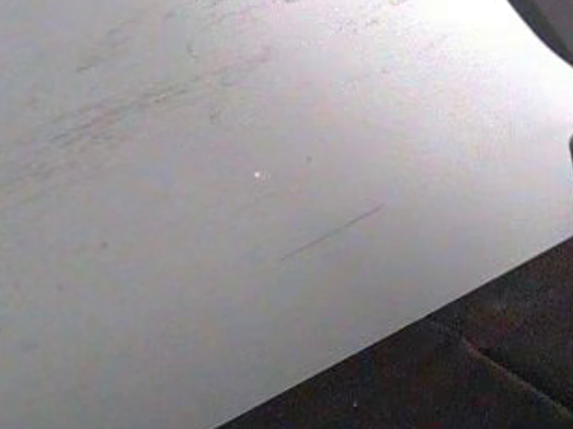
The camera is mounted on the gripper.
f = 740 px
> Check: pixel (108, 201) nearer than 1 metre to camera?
Yes
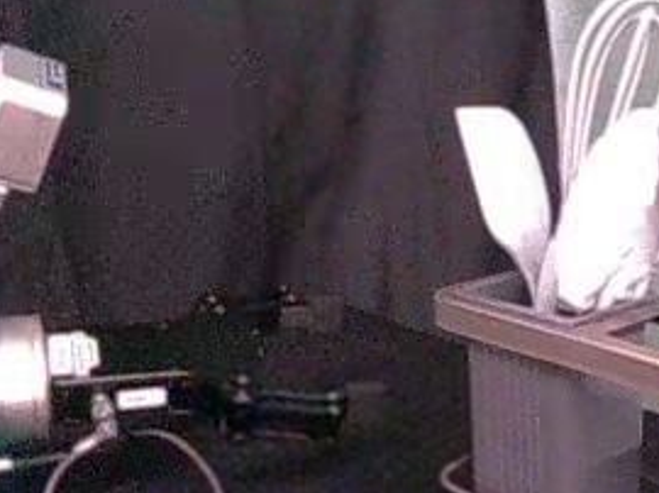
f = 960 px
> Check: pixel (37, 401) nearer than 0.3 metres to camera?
No
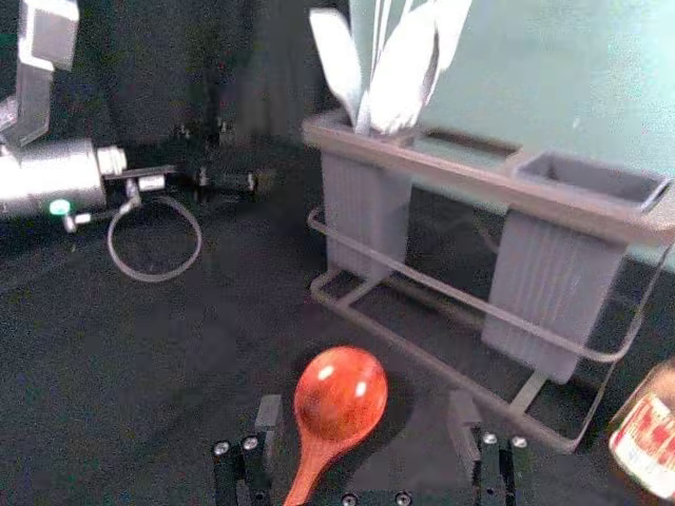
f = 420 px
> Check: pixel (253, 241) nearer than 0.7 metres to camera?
Yes
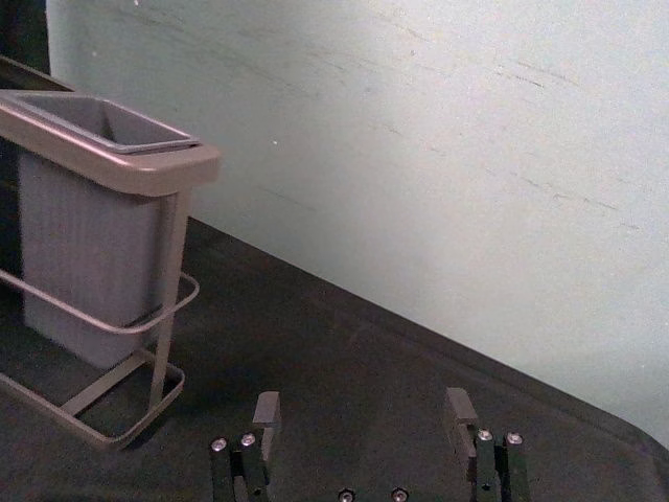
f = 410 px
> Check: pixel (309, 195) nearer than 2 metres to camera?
Yes
